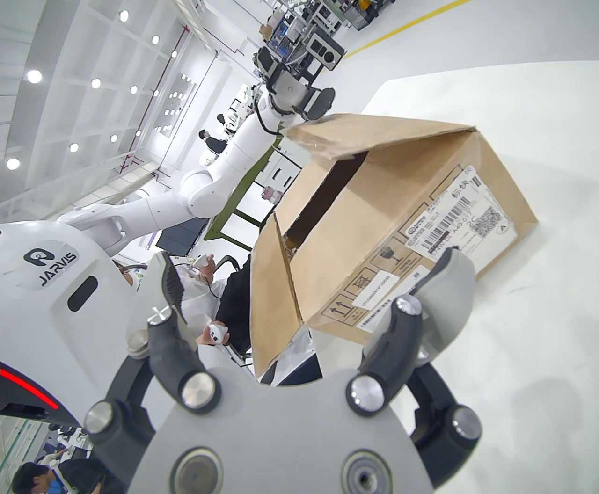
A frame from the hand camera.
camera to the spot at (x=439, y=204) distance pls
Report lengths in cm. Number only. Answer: 18.5
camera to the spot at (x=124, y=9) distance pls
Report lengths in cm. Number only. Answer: 365.0
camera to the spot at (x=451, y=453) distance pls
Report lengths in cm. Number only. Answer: 5.3
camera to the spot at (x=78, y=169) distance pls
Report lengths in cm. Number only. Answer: 465.5
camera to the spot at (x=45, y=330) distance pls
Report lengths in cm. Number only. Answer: 26.4
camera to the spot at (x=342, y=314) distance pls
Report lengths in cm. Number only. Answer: 23.7
